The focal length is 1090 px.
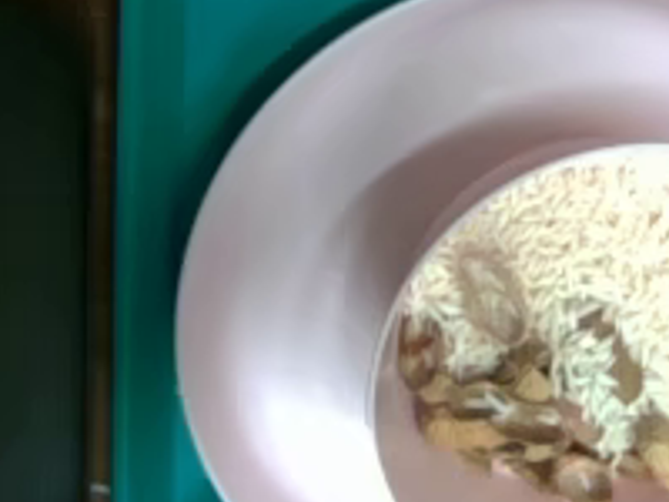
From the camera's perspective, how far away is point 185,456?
11.97 inches

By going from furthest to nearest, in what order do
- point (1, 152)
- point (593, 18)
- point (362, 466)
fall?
point (362, 466)
point (1, 152)
point (593, 18)

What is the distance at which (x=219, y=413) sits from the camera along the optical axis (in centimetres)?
28.1

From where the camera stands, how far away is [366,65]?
25.5cm

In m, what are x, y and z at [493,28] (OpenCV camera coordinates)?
(0.038, -0.054, 0.256)

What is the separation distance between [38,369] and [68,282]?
26 millimetres

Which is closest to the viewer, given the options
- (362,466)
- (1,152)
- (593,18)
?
(593,18)

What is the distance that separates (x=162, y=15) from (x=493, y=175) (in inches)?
3.49

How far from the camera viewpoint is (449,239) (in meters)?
0.26

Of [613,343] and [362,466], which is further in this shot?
[362,466]

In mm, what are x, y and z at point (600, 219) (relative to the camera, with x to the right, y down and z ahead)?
(65, -8, 261)

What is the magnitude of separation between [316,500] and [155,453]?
44 millimetres

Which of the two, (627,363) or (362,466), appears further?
(362,466)

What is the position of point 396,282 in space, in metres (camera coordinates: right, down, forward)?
(0.016, 0.007, 0.279)

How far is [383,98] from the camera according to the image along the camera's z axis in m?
0.26

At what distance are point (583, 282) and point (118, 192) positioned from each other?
0.12 meters

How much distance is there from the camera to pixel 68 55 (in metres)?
0.27

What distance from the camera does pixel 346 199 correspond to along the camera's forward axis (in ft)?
0.89

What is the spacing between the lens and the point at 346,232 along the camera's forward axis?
276mm

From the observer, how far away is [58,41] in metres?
0.27

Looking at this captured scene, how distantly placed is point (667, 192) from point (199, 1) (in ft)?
0.41

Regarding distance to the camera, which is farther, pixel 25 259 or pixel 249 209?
pixel 25 259

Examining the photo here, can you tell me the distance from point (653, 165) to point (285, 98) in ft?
0.30
